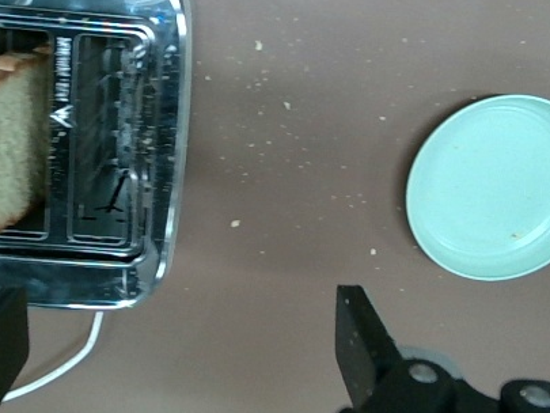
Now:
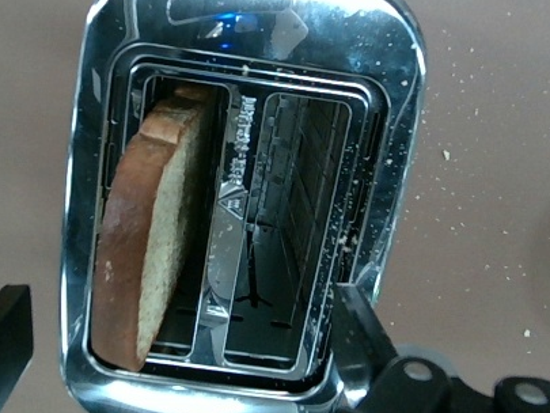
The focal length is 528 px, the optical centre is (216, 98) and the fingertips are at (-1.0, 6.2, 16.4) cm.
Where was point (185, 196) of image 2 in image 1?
[30, 115]
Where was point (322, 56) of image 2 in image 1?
[108, 5]
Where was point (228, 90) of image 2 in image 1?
[48, 34]
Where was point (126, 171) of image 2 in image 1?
out of view
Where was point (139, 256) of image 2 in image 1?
out of view
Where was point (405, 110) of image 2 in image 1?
[171, 40]
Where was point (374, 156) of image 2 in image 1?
[154, 75]
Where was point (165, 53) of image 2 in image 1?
[4, 11]
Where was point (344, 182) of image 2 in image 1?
[137, 96]
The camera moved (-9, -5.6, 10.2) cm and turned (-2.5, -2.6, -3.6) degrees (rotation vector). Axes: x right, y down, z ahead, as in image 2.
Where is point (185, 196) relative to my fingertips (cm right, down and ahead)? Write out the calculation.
Match in image 1: (30, 115)
Lens distortion: small
With the camera's turn undone = (30, 115) rotated by (2.5, 2.6, 3.6) degrees = (57, 81)
Shift in x = 57 - 185 = -128 px
Pixels from centre = 57 - 216 = -159 px
Depth = (focal length * move right - pixels from centre * move ahead) / shift = (528 * (-9) - (-159) * 10.2) / (-128) = (-4752 - (-1621.8)) / (-128) = -3130.2 / (-128) = 24.5 cm
Right of the camera = (x - centre x) * depth / focal length = (185 - 216) * 24.5 / 528 = -1.4 cm
Down from the camera = (y - centre y) * depth / focal length = (196 - 98) * 24.5 / 528 = 4.5 cm
From the fingertips = (right, down, depth) - fingertips = (-1.4, 4.5, 24.5) - (-1.0, 6.2, 16.4) = (-0.4, -1.7, 8.1) cm
If I closed now, would that point be between the fingertips? no
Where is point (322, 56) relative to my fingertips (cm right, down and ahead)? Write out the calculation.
Match in image 1: (108, 5)
Lens distortion: small
With the camera's turn undone = (108, 5) rotated by (2.5, 2.6, 3.6) degrees = (139, -24)
Shift in x = 139 - 322 = -183 px
Pixels from centre = 139 - 216 = -77 px
Depth = (focal length * move right - pixels from centre * move ahead) / shift = (528 * (-9) - (-77) * 10.2) / (-183) = (-4752 - (-785.4)) / (-183) = -3966.6 / (-183) = 21.7 cm
Right of the camera = (x - centre x) * depth / focal length = (322 - 216) * 21.7 / 528 = 4.4 cm
Down from the camera = (y - centre y) * depth / focal length = (56 - 98) * 21.7 / 528 = -1.7 cm
From the fingertips = (right, down, depth) - fingertips = (4.4, -1.7, 21.7) - (-1.0, 6.2, 16.4) = (5.4, -7.9, 5.3) cm
If I closed now, would that point be between the fingertips? no
